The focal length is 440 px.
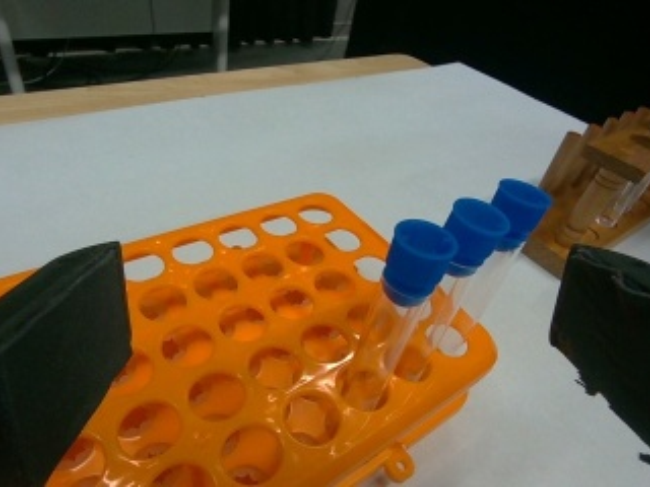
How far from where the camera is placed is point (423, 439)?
19.8 centimetres

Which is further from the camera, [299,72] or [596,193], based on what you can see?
[299,72]

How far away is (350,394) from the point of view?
0.493 ft

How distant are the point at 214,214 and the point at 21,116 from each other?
224mm

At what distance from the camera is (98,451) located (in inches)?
4.93

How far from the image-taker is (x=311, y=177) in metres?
0.345

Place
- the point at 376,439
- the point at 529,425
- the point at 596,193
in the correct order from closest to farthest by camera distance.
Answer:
the point at 376,439 < the point at 529,425 < the point at 596,193

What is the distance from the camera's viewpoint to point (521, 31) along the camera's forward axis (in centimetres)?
106.7

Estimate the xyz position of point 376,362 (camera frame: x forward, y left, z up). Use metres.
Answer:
(0.141, -0.016, -0.038)

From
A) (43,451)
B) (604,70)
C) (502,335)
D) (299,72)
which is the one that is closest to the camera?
(43,451)

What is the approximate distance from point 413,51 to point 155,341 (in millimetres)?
1379

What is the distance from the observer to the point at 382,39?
4.687 feet

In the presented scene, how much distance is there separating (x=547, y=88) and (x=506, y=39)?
16.3 cm

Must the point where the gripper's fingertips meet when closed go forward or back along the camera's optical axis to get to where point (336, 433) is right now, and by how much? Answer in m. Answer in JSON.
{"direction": "forward", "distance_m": 0.028}

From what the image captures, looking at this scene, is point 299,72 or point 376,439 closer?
point 376,439

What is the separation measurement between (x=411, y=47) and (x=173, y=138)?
3.886 feet

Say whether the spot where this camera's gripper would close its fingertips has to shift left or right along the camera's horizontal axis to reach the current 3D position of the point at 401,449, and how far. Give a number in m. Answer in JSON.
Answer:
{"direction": "right", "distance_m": 0.027}

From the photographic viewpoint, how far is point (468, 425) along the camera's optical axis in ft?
0.682

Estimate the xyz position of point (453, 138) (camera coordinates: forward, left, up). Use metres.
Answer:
(0.445, -0.127, 0.104)

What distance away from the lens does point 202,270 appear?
183 millimetres

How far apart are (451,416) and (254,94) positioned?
35.3cm

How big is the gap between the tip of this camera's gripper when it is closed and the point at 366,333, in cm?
3.3

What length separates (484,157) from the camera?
16.75 inches

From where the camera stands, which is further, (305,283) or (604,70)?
(604,70)

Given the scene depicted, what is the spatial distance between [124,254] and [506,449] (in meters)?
0.189

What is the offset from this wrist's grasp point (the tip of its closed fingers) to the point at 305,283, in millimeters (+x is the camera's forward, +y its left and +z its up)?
(76, 11, -9)

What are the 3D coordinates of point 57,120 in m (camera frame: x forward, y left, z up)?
(0.339, 0.214, 0.098)
